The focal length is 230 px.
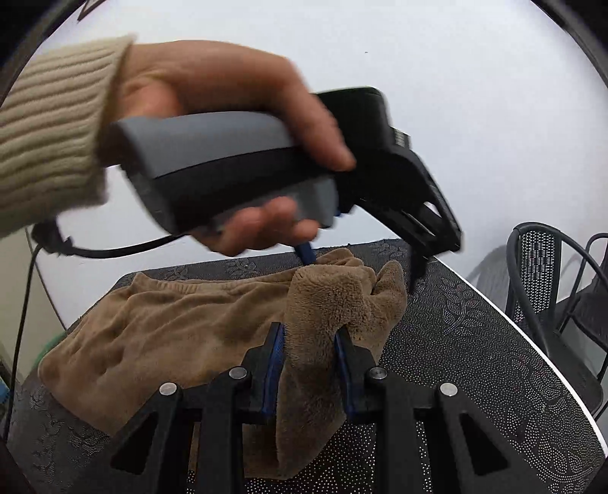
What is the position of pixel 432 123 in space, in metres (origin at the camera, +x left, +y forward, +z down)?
(-0.302, 0.437, -0.333)

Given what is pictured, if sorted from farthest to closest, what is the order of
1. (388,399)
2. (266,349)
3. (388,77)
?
1. (388,77)
2. (266,349)
3. (388,399)

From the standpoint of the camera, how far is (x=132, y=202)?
1.595 feet

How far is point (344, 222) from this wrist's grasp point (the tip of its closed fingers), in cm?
44.2

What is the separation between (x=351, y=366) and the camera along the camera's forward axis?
0.08m

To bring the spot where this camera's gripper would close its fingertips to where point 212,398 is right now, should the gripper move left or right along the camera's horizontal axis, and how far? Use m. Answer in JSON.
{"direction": "left", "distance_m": 0.031}

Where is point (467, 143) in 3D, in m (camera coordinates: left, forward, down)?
(-0.419, 0.450, -0.306)

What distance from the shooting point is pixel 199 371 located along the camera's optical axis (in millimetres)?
183

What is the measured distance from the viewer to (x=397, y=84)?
0.40m

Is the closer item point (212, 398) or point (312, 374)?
point (212, 398)

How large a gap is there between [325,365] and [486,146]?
698mm

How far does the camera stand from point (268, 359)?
0.282ft

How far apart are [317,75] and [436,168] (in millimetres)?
357

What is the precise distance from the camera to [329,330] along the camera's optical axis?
0.11 metres

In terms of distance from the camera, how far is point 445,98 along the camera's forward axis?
0.40 meters

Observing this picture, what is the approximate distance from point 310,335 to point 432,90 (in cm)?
61.8

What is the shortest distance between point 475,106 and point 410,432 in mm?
717

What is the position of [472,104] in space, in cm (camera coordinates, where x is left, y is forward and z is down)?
(-43.9, 40.1, -41.6)

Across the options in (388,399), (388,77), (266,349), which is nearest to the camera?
(388,399)

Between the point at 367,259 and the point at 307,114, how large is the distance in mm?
372

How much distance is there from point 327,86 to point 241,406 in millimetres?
554

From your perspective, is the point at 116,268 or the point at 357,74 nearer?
the point at 357,74

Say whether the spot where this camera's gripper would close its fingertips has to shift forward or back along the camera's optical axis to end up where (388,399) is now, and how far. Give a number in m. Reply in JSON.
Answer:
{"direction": "back", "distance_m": 0.070}

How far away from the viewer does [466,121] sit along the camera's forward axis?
1.394 ft

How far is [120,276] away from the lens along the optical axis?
56.1 centimetres

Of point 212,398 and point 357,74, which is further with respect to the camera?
point 357,74

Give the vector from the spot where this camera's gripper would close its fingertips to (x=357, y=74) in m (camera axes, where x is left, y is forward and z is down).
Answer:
(-0.110, 0.265, -0.455)
